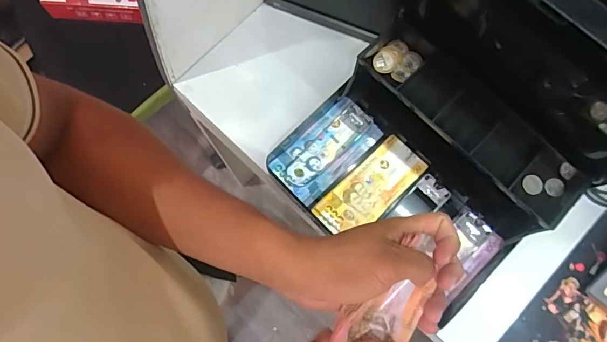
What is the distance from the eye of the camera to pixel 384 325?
1.186 ft

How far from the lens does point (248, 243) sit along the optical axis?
328 mm

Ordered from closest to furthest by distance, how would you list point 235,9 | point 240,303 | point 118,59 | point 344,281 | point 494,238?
point 344,281 → point 494,238 → point 235,9 → point 118,59 → point 240,303

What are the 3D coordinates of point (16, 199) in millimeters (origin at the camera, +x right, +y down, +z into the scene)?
(-127, 13, 187)

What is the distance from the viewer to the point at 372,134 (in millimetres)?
600

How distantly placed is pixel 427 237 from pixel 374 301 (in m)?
0.07

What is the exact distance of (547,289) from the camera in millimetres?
552

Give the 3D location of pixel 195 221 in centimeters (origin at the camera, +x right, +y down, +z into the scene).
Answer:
(-8.5, 4.0, 33.4)

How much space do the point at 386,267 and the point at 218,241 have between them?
13.2cm

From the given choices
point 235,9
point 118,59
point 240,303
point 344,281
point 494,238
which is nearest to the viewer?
point 344,281

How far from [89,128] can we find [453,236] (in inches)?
11.91

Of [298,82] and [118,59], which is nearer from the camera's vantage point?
[298,82]

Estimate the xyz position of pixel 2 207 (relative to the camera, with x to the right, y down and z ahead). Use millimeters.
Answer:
(-127, 15, 177)

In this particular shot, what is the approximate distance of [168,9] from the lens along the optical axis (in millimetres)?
517

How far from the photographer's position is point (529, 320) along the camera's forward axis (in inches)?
21.42

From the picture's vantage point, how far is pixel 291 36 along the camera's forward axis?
25.45 inches

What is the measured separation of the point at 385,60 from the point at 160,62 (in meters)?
0.31

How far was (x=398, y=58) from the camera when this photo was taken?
0.53 m

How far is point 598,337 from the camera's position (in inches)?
21.06

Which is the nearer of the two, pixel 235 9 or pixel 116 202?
pixel 116 202

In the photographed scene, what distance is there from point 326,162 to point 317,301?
11.16 inches

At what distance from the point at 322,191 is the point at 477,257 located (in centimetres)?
21.9

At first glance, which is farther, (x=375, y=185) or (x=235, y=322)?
(x=235, y=322)
